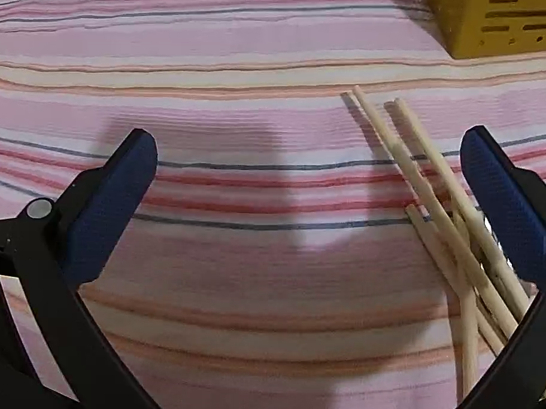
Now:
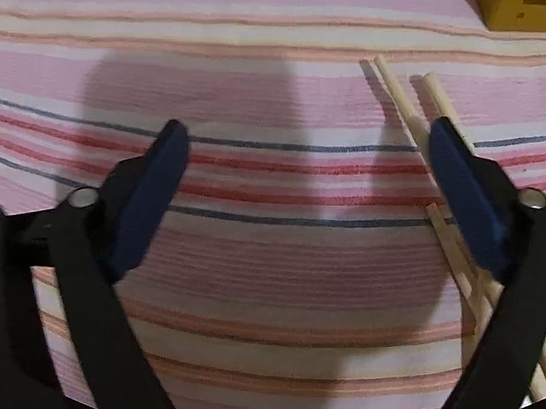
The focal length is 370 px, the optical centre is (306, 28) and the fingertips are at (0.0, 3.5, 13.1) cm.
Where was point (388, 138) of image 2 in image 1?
[369, 154]
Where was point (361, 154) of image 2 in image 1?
[346, 169]
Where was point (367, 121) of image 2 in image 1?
[349, 142]
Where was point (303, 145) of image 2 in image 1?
[296, 165]
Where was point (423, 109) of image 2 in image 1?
[397, 129]
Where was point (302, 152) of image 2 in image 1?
[295, 170]
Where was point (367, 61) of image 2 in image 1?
[347, 94]
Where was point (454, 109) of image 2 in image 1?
[423, 127]
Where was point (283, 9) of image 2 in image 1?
[273, 56]
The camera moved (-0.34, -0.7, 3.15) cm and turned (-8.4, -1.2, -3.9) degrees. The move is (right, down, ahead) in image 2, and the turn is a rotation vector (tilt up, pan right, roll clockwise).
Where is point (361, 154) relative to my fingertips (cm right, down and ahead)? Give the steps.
Same point in image 1: (346, 169)
Lens distortion: too large to triangulate
Estimated depth ≈ 13.6 cm
Right of the camera ≈ 2.1 cm
Down from the camera ≈ 4.9 cm
Offset = (right, down, depth) − fingertips = (2.1, 4.9, 13.6) − (0.0, 3.5, 13.1) = (2.1, 1.4, 0.5) cm
Between the fingers? maybe
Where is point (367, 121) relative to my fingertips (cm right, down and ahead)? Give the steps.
Same point in image 1: (349, 142)
Lens distortion: small
With the camera's turn undone = (349, 142) rotated by (8.4, 1.2, 3.9) degrees = (349, 88)
Parallax in y = 88 − 121 = -33 px
Pixels from centre = 88 − 28 = 60 px
Depth = (focal length × move down − pixels from centre × move ahead) ÷ parallax = (370 × (-0.7) − 60 × 3.15) ÷ (-33) = (-259 − 189) ÷ (-33) = -448 ÷ (-33) = 13.6 cm
Right of the camera ≈ 2.3 cm
Down from the camera ≈ 3.6 cm
Offset = (right, down, depth) − fingertips = (2.3, 3.6, 13.6) − (0.0, 3.5, 13.1) = (2.3, 0.1, 0.5) cm
Between the fingers? maybe
